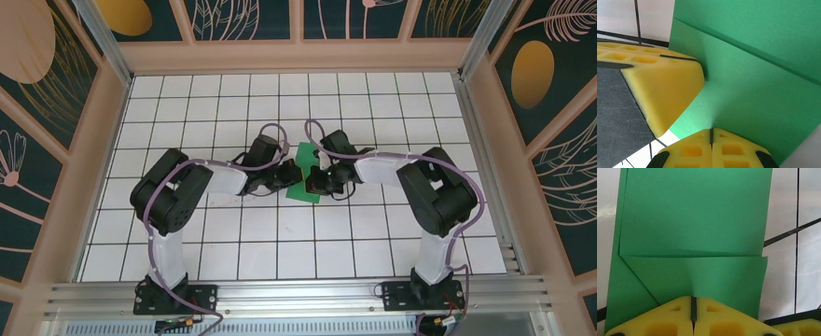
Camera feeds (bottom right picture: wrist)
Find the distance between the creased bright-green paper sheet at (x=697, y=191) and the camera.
Approximately 0.096m.
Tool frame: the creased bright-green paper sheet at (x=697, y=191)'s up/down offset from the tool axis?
0.043m up.
